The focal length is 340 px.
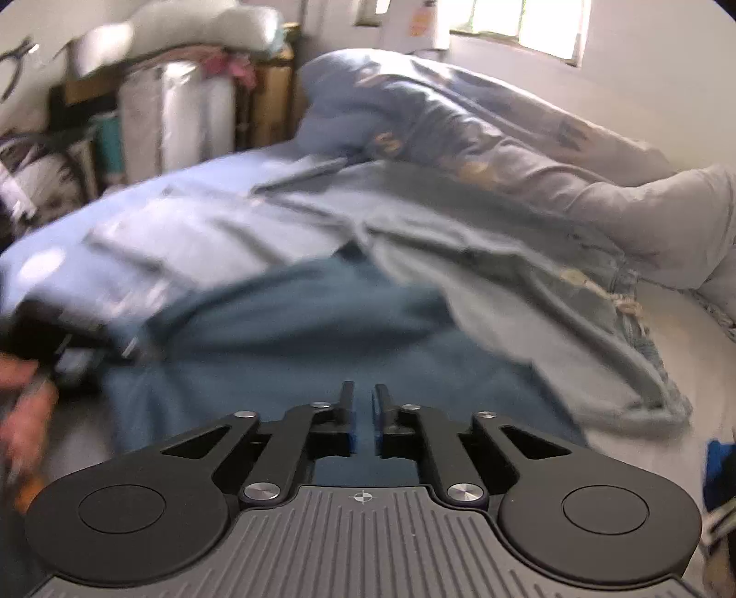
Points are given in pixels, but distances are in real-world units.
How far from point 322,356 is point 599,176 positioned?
72.7 cm

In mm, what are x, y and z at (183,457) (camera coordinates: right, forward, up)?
(-41, 66, -33)

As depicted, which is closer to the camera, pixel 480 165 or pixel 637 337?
pixel 637 337

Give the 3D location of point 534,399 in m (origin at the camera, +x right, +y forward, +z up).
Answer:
(0.159, 0.289, -0.082)

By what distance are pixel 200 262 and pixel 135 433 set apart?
0.876ft

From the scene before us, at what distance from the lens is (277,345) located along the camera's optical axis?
0.30m

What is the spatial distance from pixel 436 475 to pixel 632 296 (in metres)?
0.62

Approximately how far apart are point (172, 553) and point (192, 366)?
0.833 ft

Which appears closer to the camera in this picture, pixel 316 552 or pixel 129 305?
pixel 316 552

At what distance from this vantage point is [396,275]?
44.0cm

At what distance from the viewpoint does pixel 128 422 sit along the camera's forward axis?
204 millimetres

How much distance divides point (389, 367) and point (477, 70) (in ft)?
4.14

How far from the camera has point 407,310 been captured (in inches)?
13.56

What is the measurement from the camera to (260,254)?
0.45 metres

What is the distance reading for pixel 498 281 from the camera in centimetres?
46.1

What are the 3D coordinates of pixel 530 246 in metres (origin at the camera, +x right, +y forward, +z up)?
(0.303, 0.575, 0.120)

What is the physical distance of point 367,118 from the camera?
74.2cm

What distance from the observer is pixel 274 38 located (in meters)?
0.82

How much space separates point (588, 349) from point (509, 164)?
16.58 inches

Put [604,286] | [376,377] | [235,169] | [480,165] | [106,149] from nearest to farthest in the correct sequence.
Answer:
[376,377] → [604,286] → [480,165] → [235,169] → [106,149]

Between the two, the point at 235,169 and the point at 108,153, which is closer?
the point at 235,169

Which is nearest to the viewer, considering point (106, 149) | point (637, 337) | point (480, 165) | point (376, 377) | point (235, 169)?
point (376, 377)

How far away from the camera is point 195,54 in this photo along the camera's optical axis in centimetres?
80.1
